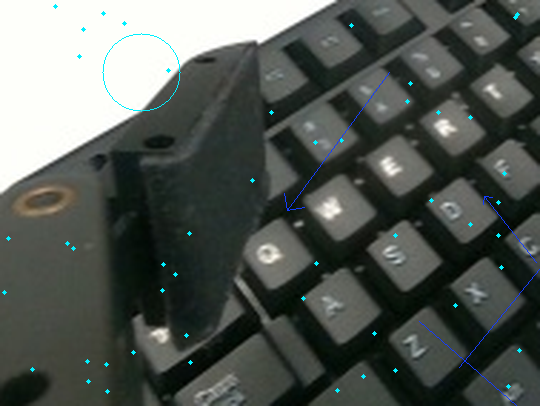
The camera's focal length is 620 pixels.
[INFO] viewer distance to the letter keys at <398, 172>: 15.3 centimeters
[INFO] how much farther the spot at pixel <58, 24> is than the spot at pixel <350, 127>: 4.0 centimeters
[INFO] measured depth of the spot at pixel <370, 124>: 16.0 centimeters
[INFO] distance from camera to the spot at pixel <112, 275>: 7.1 centimeters
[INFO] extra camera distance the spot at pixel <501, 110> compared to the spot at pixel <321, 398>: 2.2 centimeters
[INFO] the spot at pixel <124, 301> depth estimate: 7.0 centimeters
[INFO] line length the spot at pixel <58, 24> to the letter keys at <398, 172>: 12.0 centimeters
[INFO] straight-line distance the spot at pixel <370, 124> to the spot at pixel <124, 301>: 10.4 centimeters
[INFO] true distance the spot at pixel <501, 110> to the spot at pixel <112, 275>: 12.1 centimeters
